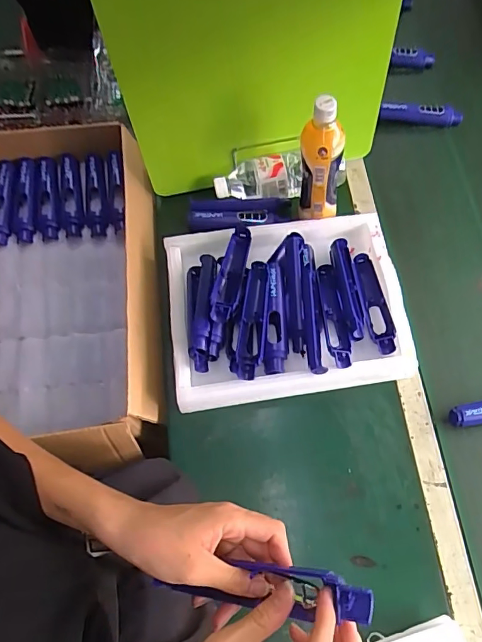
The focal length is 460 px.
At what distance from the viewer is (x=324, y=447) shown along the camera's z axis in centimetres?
63.2

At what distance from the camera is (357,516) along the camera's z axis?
0.573m

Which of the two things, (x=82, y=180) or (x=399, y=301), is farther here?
(x=82, y=180)

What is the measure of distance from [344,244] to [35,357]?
20.70 inches

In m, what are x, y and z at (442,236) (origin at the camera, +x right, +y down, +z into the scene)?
(0.342, -0.135, 0.765)

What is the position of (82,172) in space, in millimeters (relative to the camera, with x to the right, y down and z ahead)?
(-285, -260, 964)

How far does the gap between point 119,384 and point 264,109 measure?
0.500 m

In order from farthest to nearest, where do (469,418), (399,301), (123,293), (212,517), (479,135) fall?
(479,135)
(123,293)
(399,301)
(469,418)
(212,517)

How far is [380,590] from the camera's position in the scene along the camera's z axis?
0.518 m

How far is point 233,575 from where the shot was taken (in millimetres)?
315

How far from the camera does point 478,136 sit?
926 millimetres

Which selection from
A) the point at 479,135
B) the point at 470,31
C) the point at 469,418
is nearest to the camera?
the point at 469,418

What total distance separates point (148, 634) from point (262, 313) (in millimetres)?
438

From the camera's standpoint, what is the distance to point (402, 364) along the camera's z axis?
646 millimetres

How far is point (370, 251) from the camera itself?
0.740m

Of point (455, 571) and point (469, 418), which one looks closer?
point (455, 571)

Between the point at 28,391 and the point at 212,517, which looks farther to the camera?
the point at 28,391

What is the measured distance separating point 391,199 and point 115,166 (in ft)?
1.641

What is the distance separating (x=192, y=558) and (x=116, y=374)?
0.473 metres

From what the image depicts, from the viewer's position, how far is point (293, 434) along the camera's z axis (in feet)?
2.142

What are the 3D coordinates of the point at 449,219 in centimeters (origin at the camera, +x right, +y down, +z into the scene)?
(35.4, -16.3, 76.8)

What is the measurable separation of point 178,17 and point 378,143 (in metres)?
0.410

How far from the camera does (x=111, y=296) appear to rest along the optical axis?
0.824 metres
